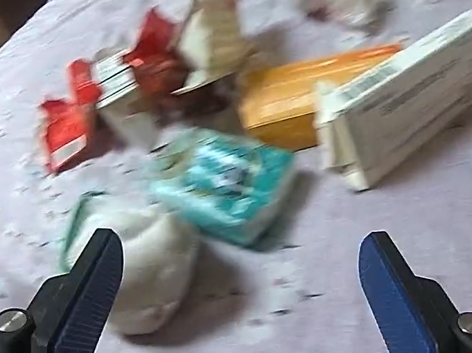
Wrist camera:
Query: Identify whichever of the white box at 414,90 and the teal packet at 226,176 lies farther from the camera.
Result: The teal packet is deeper.
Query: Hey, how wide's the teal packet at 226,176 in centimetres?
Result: Something like 5.6 centimeters.
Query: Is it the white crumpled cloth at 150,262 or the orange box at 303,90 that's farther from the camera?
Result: The orange box.
